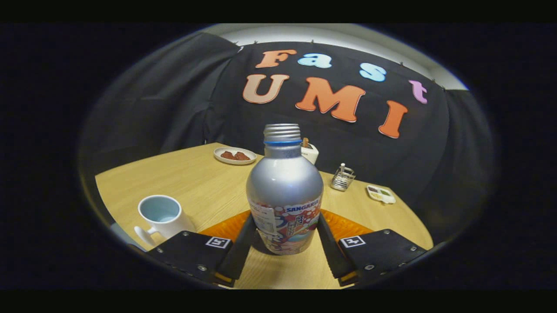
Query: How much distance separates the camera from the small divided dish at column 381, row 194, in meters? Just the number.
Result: 0.591
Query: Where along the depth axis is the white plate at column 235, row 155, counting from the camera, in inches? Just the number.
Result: 27.8
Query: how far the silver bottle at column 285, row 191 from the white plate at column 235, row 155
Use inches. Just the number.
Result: 26.0
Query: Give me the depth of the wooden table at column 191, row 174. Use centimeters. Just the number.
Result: 41.5
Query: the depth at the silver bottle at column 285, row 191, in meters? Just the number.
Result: 0.098
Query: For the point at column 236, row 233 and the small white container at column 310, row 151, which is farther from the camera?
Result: small white container at column 310, row 151
